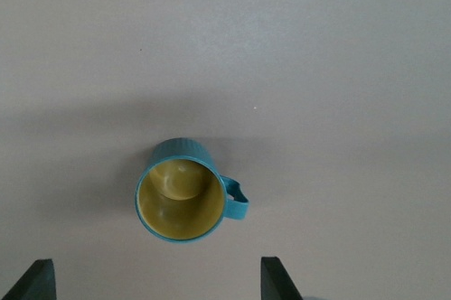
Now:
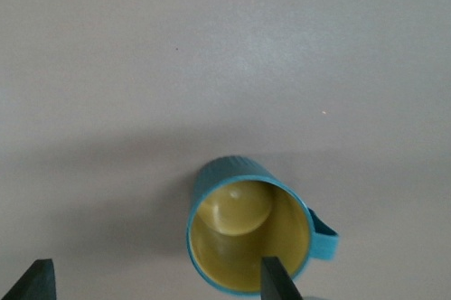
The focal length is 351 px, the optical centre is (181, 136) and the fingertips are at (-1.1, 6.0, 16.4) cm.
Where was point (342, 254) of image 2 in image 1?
[261, 216]
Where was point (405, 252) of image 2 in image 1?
[310, 217]
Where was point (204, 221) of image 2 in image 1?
[156, 188]
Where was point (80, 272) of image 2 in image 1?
[53, 222]
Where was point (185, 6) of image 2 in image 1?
[149, 15]
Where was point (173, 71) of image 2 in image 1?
[137, 67]
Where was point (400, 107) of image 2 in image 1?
[314, 108]
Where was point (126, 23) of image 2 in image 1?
[101, 25]
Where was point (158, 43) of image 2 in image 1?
[126, 44]
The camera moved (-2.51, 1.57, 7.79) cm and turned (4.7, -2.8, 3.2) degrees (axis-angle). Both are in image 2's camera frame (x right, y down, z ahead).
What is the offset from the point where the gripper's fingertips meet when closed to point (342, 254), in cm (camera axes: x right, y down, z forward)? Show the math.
Same point in image 1: (261, 216)
Lens distortion: small
Corrected for the turn = (261, 216) rotated by (-4.7, 2.8, -3.2) degrees = (287, 243)
Shift in x = 287 - 342 = -55 px
Pixels from centre = 287 - 181 = 106 px
Depth = (focal length * move right - pixels from centre * move ahead) / shift = (351 * (-2.51) - 106 * 7.79) / (-55) = (-881.01 - 825.74) / (-55) = -1706.75 / (-55) = 31.0 cm
Right of the camera: about 14.5 cm
Down from the camera: about 10.5 cm
Offset = (right, down, depth) - fingertips = (14.5, 10.5, 31.0) - (-1.1, 6.0, 16.4) = (15.6, 4.5, 14.6) cm
Is that point where the fingertips would close? no
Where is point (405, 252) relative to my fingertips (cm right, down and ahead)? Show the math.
Same point in image 1: (310, 217)
Lens distortion: small
Corrected for the turn = (310, 217) rotated by (-4.7, 2.8, -3.2) degrees = (338, 242)
Shift in x = 338 - 405 = -67 px
Pixels from centre = 338 - 181 = 157 px
Depth = (focal length * move right - pixels from centre * move ahead) / shift = (351 * (-2.51) - 157 * 7.79) / (-67) = (-881.01 - 1223.03) / (-67) = -2104.04 / (-67) = 31.4 cm
Right of the camera: about 20.4 cm
Down from the camera: about 10.5 cm
Offset = (right, down, depth) - fingertips = (20.4, 10.5, 31.4) - (-1.1, 6.0, 16.4) = (21.5, 4.5, 15.0) cm
Is that point where the fingertips would close? no
